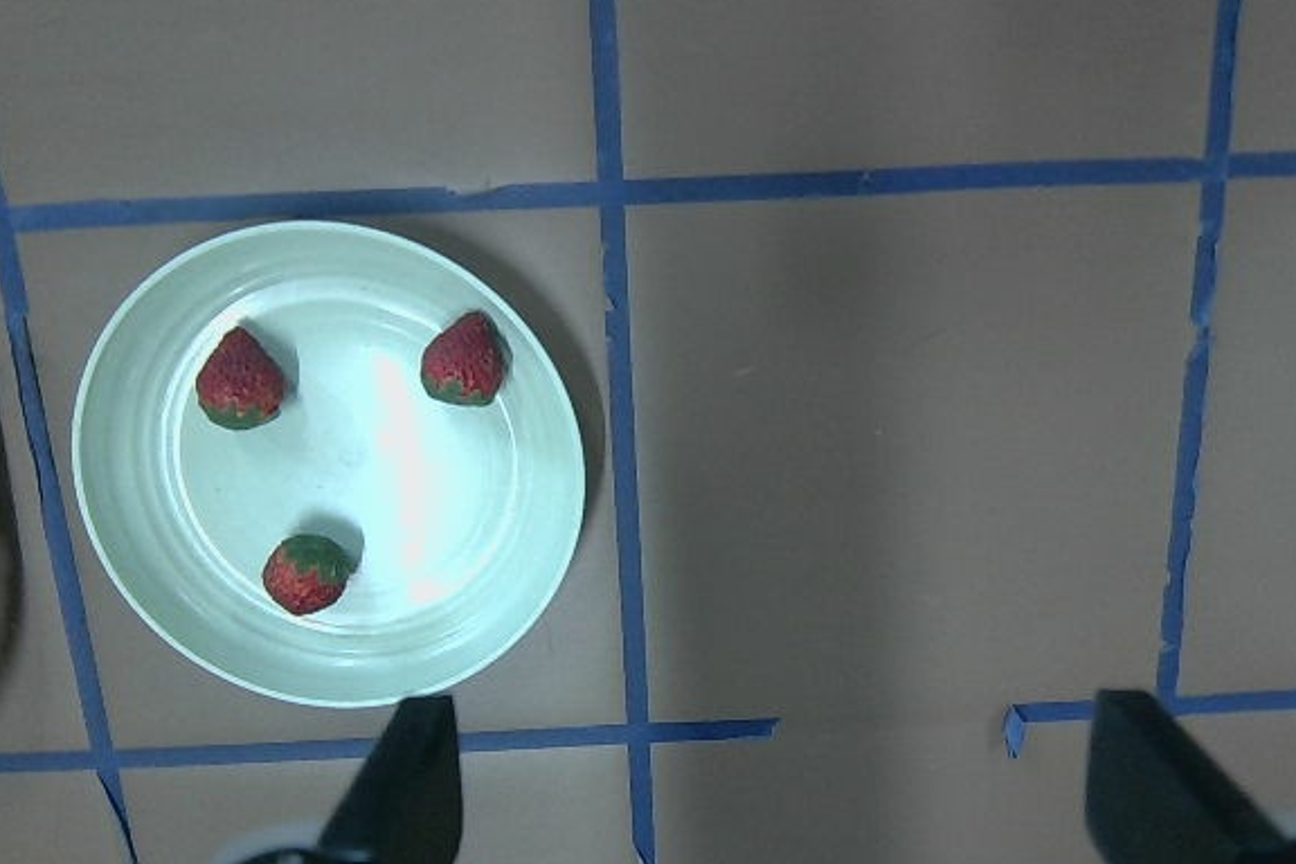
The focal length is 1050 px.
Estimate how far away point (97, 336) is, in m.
0.420
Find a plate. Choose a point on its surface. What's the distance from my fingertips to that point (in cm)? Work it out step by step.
Where the fingertips would meet: pixel (769, 723), depth: about 15.9 cm
Plate: pixel (455, 502), depth: about 43.3 cm
Ahead = object depth - fingertip depth = 43.3 - 15.9 = 27.4 cm
Right of the fingertips: about -11.0 cm
Down from the fingertips: about -2.4 cm
Distance = sqrt(ahead^2 + right^2 + down^2) = sqrt(27.4^2 + (-11.0)^2 + (-2.4)^2) = 29.6 cm
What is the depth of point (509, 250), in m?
0.415
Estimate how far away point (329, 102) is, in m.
0.399
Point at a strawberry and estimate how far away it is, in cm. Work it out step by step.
Position in the image: (464, 363)
Edges: (463, 316), (463, 403)
Size in pixels = 403 - 316 = 87 px
True size: about 3.4 cm
Depth = focal length * true size / size in pixels = 1050 * 3.4 / 87 = 41.0 cm
